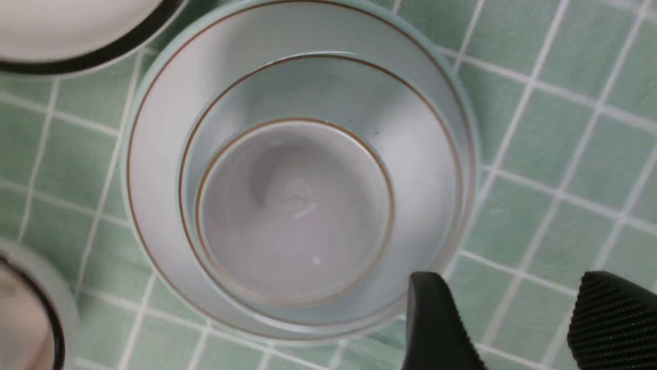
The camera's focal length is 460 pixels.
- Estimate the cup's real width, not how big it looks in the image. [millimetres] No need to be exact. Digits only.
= 102
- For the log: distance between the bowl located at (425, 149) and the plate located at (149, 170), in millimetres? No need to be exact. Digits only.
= 137
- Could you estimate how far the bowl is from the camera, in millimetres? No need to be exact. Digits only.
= 230
